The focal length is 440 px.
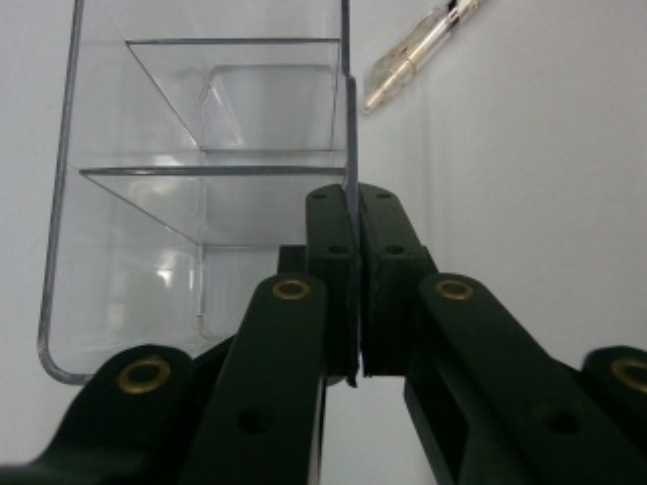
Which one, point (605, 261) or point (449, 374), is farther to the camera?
point (605, 261)

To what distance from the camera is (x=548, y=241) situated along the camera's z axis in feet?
0.61

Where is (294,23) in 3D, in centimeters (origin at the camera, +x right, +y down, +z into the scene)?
(-1.4, -10.3, 20.5)

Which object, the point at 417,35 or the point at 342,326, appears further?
the point at 417,35

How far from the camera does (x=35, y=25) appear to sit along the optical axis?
8.26 inches

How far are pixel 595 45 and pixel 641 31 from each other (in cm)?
2.2

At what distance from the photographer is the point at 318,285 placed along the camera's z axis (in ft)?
0.25

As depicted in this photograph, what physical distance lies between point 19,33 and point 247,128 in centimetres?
12.5

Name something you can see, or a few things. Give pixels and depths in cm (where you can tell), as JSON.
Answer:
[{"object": "pen", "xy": [415, 47], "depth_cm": 20.0}, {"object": "holder", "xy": [193, 203]}]

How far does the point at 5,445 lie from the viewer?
0.18 metres

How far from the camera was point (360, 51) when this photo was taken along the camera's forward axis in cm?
20.2

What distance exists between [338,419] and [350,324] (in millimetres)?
109

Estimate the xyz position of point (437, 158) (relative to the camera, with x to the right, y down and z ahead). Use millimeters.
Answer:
(50, -37, 193)

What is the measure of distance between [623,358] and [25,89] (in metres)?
0.25

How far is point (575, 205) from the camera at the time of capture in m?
0.19

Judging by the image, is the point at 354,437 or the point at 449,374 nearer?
the point at 449,374

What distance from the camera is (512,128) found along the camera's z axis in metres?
0.19

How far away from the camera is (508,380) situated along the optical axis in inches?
2.28
